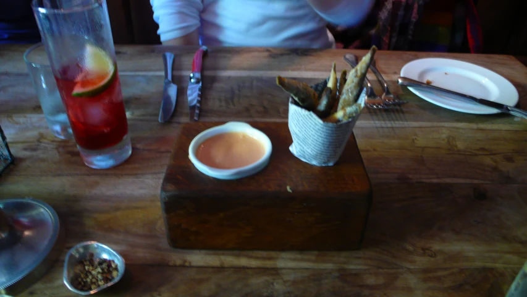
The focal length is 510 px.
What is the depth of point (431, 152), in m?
0.64
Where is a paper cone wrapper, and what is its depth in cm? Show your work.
Position in the image: (319, 133)
Endpoints: (301, 159), (362, 88)
Apparent span = √((362 − 301)² + (159 − 88)²) = 94 px
Real span ≈ 9.2 cm
Distance from the camera = focal length × real span / apparent span = 510 × 9.2 / 94 = 49.9 cm
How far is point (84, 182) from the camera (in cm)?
58.7
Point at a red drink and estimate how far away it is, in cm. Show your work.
Position in the image: (94, 110)
Endpoints: (68, 66), (114, 145)
Apparent span = √((114 − 68)² + (145 − 66)²) = 91 px
Real span ≈ 10.2 cm
Distance from the camera = focal length × real span / apparent span = 510 × 10.2 / 91 = 57.2 cm
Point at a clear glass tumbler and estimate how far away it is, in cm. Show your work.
Position in the image: (47, 91)
Endpoints: (31, 47), (65, 138)
Apparent span = √((65 − 31)² + (138 − 47)²) = 97 px
Real span ≈ 12.2 cm
Distance from the camera = focal length × real span / apparent span = 510 × 12.2 / 97 = 64.1 cm
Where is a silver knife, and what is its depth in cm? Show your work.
Position in the image: (465, 98)
Endpoints: (397, 79), (526, 114)
Apparent span = √((526 − 397)² + (114 − 79)²) = 134 px
Real span ≈ 18.4 cm
Distance from the camera = focal length × real span / apparent span = 510 × 18.4 / 134 = 70.0 cm
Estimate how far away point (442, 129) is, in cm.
68.5
